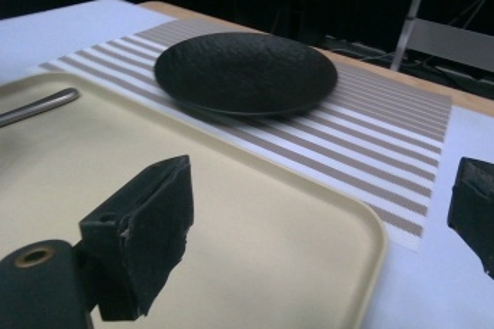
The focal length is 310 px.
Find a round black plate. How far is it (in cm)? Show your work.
Position in the image: (233, 73)
Edge pixels: (155, 73), (336, 73)
Span in pixels = 336 − 155 = 181 px
True span ≈ 20.1 cm
Distance from the camera = focal length × true span / span in pixels = 310 × 20.1 / 181 = 34.4 cm
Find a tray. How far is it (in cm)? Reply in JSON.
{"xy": [277, 267], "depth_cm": 19.6}
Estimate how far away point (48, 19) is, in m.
0.47
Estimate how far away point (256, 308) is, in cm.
17.6
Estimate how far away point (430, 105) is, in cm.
38.2
